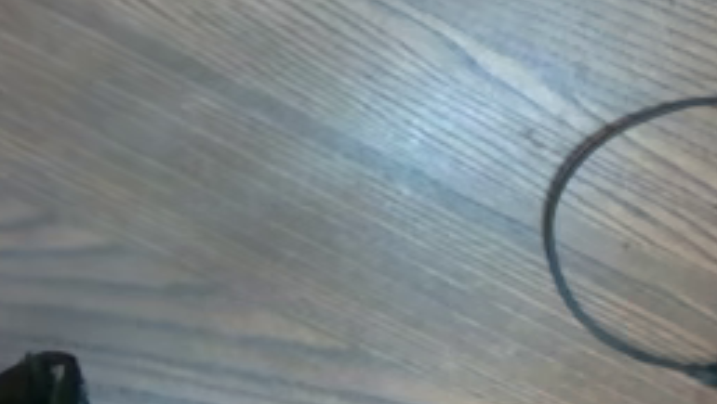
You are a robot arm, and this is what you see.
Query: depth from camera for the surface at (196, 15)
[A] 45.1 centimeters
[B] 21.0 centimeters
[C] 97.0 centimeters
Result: A
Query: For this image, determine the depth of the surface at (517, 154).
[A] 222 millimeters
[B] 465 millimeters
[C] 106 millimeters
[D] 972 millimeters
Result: B
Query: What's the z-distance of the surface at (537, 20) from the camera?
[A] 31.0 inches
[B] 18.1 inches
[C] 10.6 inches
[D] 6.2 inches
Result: B
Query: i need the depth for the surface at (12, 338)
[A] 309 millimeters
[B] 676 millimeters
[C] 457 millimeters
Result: C
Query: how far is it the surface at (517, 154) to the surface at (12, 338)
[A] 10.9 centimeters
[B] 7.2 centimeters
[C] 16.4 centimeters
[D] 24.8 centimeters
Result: D
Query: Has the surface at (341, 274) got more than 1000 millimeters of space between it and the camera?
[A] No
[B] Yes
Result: A
